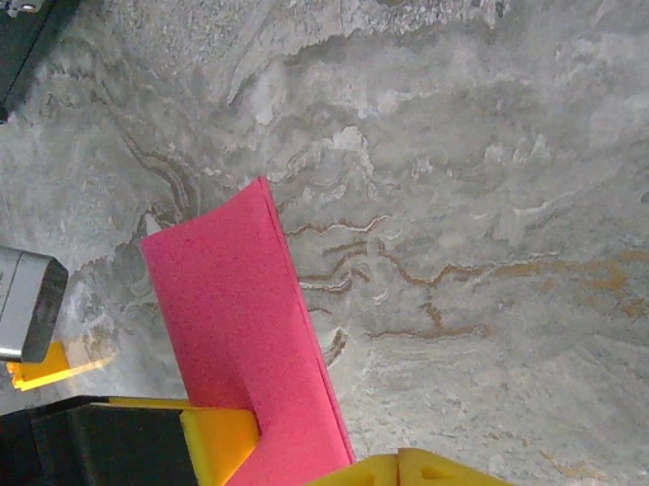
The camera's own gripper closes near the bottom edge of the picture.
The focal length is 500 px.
<question>how far sideways is the pink sheet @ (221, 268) from the tool tip
[cm]</question>
<answer>Left 7.3 cm.</answer>
<question>So how far away from us is the pink sheet in this picture (cm)?</question>
<answer>Roughly 20.9 cm.</answer>
